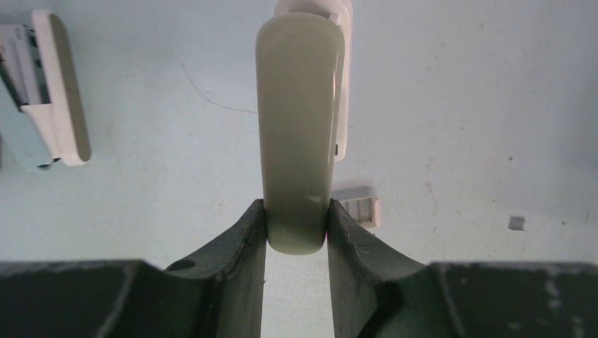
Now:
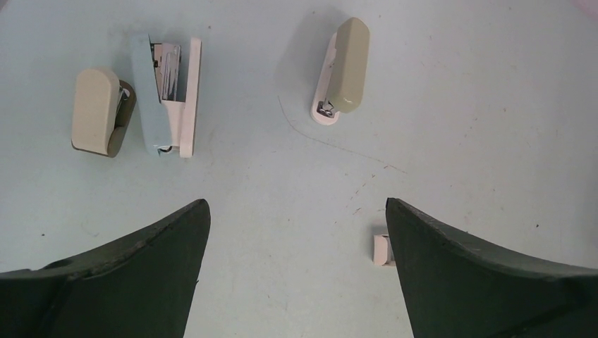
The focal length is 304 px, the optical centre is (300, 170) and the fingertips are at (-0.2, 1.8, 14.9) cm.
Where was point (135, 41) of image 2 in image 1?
out of view
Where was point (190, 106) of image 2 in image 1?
[60, 107]
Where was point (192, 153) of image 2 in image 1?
[84, 159]
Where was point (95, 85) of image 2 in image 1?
out of view
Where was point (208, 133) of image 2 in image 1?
[103, 127]
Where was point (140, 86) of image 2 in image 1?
out of view
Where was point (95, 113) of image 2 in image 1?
out of view
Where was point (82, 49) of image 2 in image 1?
out of view
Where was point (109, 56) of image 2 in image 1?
out of view
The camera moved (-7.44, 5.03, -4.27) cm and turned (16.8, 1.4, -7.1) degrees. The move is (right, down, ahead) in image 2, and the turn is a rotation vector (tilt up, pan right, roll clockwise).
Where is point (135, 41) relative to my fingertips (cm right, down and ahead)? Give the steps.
Match in image 1: out of view, so can't triangulate
Depth ≈ 24.2 cm
Right of the camera ≈ -13.3 cm
Down from the camera ≈ -10.4 cm
From the fingertips = (right, down, depth) - fingertips = (-13.3, -10.4, 24.2) - (-0.2, 1.8, 14.9) = (-13.1, -12.2, 9.3) cm
Between the fingers? no
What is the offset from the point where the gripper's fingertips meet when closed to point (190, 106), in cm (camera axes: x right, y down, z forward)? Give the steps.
Match in image 1: (60, 107)
Lens distortion: small
Without the rotation = (60, 107) rotated by (-16.8, -1.4, 7.1) degrees = (60, 167)
Shift in x = 60 - 190 = -130 px
Pixels from centre = 60 - 300 = -240 px
Depth = (focal length × move right - pixels from centre × move ahead) / shift = (304 × (-7.44) - (-240) × (-4.27)) / (-130) = (-2261.76 - 1024.8) / (-130) = -3286.56 / (-130) = 25.3 cm
Right of the camera = (x - centre x) × depth / focal length = (190 - 300) × 25.3 / 304 = -9.2 cm
Down from the camera = (y - centre y) × depth / focal length = (106 - 170) × 25.3 / 304 = -5.3 cm
From the fingertips = (right, down, depth) - fingertips = (-9.2, -5.3, 25.3) - (-0.2, 1.8, 14.9) = (-9.0, -7.1, 10.4) cm
Between the fingers? no
